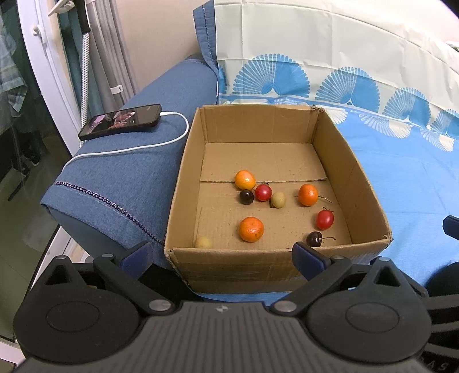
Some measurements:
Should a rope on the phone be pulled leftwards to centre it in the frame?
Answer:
no
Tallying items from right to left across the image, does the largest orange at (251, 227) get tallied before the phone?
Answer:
yes
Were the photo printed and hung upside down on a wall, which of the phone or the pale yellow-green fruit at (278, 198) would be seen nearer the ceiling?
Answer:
the pale yellow-green fruit
